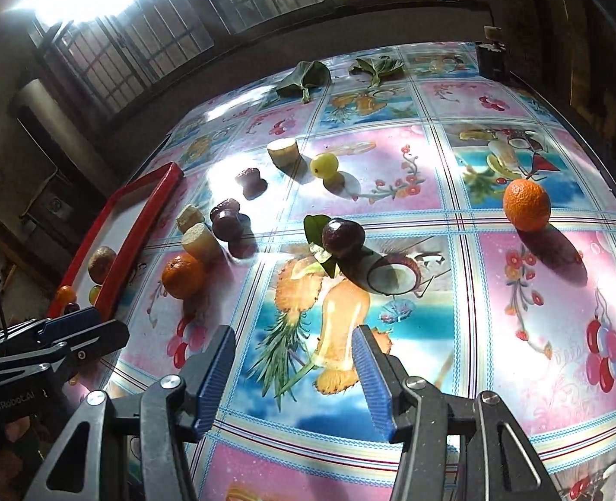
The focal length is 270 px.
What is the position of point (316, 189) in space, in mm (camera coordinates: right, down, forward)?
(8, -54, 232)

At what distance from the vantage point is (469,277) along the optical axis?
13.6 cm

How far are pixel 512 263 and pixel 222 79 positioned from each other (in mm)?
1567

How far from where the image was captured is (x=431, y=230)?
16.6cm

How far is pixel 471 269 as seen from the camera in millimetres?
139

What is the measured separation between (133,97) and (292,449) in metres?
2.272

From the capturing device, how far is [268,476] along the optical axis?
10.1cm

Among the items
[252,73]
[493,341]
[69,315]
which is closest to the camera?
[493,341]

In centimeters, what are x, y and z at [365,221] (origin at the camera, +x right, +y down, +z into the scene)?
(4.2, -2.1, 19.1)

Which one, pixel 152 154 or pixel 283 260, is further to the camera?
pixel 152 154

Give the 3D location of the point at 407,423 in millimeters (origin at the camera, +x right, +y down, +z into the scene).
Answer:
(29, 49, 60)

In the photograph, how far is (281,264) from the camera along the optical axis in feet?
0.634

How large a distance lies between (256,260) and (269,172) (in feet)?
0.389

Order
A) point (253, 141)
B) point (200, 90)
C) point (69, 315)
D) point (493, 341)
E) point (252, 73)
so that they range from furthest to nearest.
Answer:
1. point (200, 90)
2. point (252, 73)
3. point (253, 141)
4. point (69, 315)
5. point (493, 341)

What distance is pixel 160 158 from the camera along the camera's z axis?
0.520 m

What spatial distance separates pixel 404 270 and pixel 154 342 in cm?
20.4

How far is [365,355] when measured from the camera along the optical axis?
9.5cm

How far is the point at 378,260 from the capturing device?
16.7cm

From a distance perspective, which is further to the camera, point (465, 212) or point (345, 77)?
point (345, 77)

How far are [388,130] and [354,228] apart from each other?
0.159m

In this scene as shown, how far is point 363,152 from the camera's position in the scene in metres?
0.244

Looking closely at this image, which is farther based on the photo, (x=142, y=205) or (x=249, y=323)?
(x=142, y=205)
